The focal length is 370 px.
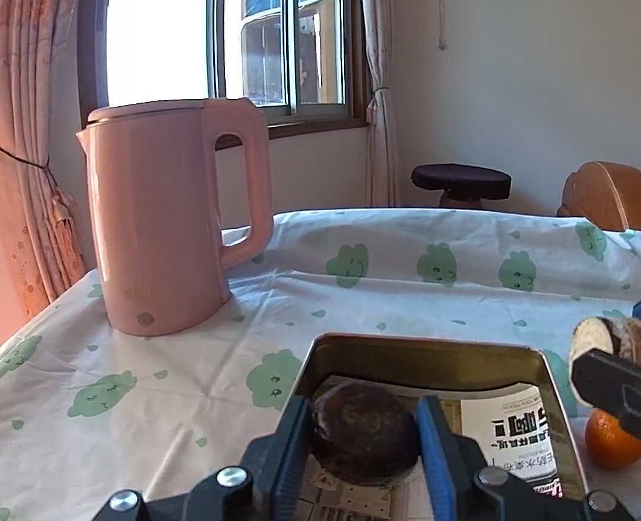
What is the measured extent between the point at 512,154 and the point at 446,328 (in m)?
2.33

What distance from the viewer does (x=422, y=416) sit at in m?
0.10

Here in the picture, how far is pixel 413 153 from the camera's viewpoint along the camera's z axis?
8.076 feet

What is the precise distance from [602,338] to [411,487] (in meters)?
0.13

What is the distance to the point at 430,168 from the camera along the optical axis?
212.5 cm

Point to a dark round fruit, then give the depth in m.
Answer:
[362,434], 0.096 m

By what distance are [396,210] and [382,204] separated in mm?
1993

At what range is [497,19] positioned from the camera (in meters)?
1.87

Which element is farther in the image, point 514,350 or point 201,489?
point 514,350

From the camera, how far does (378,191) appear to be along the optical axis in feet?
7.78

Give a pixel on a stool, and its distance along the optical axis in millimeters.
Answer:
(462,183), 1892 millimeters

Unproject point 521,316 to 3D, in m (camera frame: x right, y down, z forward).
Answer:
(0.190, 0.049, 0.310)

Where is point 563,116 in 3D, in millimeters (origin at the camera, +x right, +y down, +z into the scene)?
(1523, -1012, 1896)

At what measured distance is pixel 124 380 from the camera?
26.7 centimetres

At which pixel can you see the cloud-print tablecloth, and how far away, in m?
[131, 383], 0.263 m

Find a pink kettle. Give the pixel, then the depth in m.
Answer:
(174,215), 0.313 m

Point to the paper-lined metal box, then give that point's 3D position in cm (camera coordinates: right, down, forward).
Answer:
(422, 349), at (6.5, 5.6, 22.4)

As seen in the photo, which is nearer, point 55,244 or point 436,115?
point 55,244

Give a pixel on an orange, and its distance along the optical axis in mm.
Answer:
[612, 441], 141 mm

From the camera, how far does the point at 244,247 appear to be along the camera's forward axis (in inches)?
14.47

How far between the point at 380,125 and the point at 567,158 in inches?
49.52

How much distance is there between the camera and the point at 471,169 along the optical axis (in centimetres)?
208.5

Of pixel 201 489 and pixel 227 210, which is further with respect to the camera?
pixel 227 210
